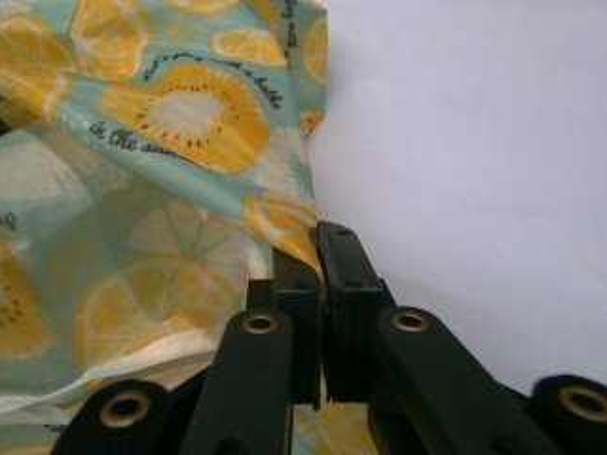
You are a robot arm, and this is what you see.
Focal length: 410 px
1. Given 40 millimeters, is the spot at x=310, y=372 nearer the camera than that?
(A) Yes
(B) No
B
2. Estimate the depth separation of the spot at x=585, y=215 relative to the spot at x=300, y=328.
(A) 44 millimeters
(B) 87 millimeters
(C) 174 millimeters
B
3. Work out how far the spot at x=422, y=162 is from the camera's viewpoint.
(A) 191 millimeters
(B) 286 millimeters
A
